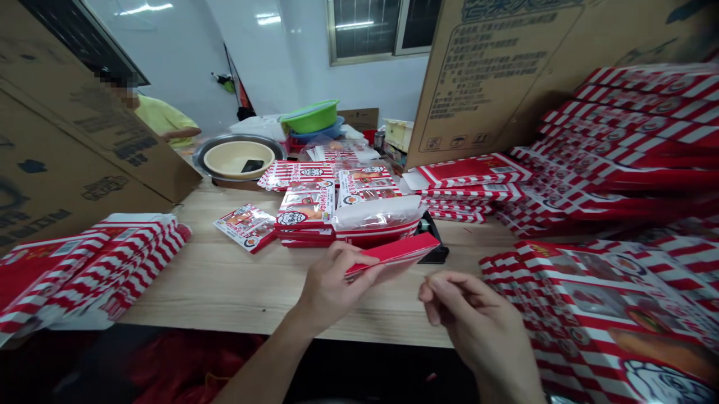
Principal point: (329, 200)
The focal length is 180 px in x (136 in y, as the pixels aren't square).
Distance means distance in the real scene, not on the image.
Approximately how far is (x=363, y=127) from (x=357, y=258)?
7.043 ft

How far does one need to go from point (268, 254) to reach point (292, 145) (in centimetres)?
75.4

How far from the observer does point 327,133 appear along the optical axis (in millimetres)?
843

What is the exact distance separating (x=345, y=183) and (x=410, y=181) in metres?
0.185

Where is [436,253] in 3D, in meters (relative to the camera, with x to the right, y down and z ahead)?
(0.212, 0.139, 0.351)

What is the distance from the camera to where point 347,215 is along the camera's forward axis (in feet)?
0.825

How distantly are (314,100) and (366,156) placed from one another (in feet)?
4.106

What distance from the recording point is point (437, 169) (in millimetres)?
463

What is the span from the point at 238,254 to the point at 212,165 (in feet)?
1.575

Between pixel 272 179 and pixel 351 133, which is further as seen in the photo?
pixel 351 133

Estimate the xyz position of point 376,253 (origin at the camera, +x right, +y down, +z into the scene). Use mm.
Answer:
(56, 84, 212)

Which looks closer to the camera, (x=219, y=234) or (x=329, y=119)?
(x=219, y=234)

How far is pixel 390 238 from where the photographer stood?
268 millimetres

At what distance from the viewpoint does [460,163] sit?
461mm

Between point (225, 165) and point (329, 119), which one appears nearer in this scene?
point (225, 165)

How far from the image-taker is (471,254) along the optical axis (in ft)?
1.285

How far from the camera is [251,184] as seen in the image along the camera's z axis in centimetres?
73.3

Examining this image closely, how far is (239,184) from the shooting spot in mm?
737

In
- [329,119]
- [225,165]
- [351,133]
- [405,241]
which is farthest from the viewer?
[351,133]

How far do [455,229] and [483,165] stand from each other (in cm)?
21.9

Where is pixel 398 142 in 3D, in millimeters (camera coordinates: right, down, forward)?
(220, -248, 563)

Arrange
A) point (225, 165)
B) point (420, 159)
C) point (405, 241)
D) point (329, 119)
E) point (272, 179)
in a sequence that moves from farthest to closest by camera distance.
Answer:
point (329, 119), point (225, 165), point (272, 179), point (420, 159), point (405, 241)

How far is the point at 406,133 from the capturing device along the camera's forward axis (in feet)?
1.690
